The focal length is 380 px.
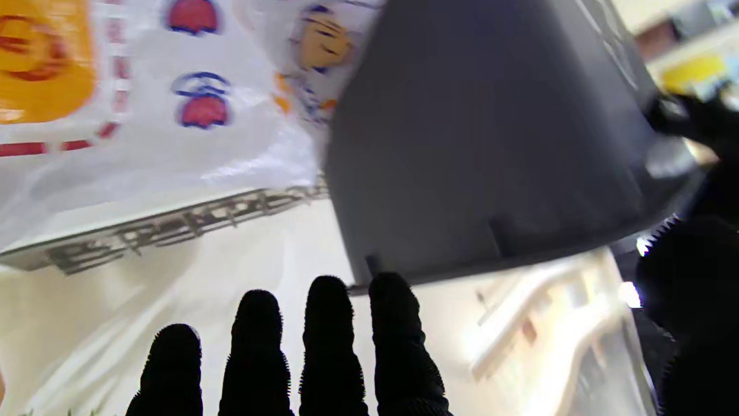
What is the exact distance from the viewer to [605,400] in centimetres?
86.4

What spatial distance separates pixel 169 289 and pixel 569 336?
0.85 meters

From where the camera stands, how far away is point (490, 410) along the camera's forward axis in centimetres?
63.6

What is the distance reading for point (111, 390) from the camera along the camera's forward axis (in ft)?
1.19

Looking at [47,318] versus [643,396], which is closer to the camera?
[47,318]

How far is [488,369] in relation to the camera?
678 millimetres

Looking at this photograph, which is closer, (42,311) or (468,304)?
(42,311)

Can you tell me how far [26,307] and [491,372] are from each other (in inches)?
26.63

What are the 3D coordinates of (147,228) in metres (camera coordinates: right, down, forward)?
(-0.275, 0.025, 0.455)

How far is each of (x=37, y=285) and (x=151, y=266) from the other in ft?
0.36

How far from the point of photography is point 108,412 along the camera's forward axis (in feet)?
1.16

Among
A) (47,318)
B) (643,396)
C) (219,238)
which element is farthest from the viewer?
(643,396)

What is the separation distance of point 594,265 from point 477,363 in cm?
57.1

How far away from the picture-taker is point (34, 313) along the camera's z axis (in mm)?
355

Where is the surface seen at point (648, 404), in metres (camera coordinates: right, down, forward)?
(0.723, 0.510, 0.990)

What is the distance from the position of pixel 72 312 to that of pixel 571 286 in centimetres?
100.3

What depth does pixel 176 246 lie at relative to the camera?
46.8cm

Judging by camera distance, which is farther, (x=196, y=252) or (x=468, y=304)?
(x=468, y=304)

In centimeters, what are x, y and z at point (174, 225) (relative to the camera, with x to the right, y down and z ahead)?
(-25.3, 2.2, 47.7)

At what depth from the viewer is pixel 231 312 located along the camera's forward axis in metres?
0.47

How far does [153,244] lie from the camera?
0.45 meters

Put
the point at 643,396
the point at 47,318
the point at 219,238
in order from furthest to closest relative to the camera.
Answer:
the point at 643,396 > the point at 219,238 > the point at 47,318

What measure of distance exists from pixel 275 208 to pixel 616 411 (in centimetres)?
90.9
